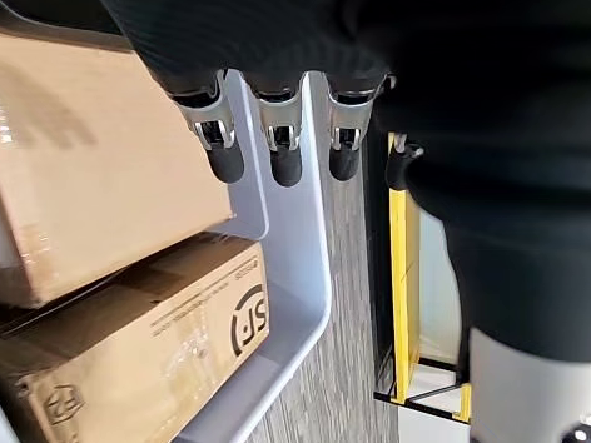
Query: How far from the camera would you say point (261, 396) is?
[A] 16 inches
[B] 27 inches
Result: [A] 16 inches
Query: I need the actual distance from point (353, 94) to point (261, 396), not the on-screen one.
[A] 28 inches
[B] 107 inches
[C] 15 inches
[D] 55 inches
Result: [C] 15 inches
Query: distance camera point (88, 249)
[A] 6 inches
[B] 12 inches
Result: [B] 12 inches
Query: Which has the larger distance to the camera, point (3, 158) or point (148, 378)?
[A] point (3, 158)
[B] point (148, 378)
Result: [B] point (148, 378)
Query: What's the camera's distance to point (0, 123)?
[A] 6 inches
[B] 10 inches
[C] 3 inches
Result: [B] 10 inches
